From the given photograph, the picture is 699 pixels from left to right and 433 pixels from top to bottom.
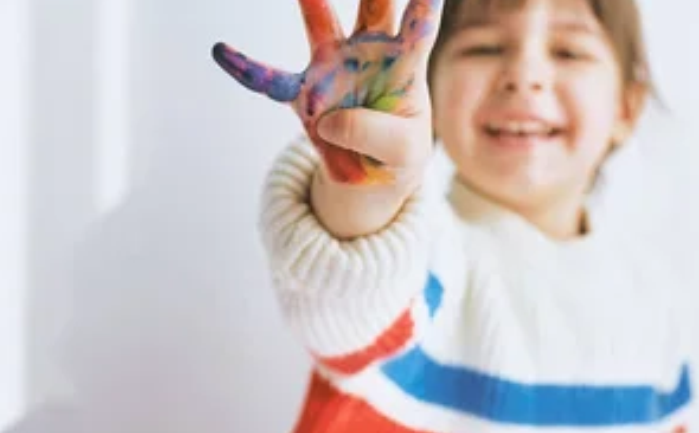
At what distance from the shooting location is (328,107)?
0.72 meters

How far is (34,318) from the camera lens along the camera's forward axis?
3.86 ft

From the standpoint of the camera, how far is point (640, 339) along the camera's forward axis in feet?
3.60

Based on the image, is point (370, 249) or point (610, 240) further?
point (610, 240)

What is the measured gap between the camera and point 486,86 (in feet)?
3.57

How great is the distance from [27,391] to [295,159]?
0.40 m

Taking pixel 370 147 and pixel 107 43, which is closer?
pixel 370 147

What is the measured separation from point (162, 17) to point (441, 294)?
0.33 m

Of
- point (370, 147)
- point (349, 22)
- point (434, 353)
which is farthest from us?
point (349, 22)

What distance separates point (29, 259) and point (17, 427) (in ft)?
0.40

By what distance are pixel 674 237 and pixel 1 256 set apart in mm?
519

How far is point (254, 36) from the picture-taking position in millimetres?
1202

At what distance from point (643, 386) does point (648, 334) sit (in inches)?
1.6

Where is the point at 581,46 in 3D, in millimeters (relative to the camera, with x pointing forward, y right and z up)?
(1103, 157, 115)

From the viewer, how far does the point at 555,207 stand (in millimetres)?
1127

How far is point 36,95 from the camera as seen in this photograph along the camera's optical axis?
1169mm

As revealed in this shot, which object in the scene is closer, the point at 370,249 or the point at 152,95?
the point at 370,249

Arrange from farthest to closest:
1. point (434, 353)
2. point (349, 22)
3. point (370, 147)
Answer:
point (349, 22), point (434, 353), point (370, 147)

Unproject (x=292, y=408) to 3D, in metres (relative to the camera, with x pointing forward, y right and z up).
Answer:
(1.24, -0.04, -0.15)

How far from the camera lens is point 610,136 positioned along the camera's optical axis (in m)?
1.15

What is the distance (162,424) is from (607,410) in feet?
1.12

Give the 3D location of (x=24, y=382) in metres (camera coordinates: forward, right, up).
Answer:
(1.18, -0.23, -0.12)

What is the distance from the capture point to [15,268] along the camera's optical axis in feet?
3.84
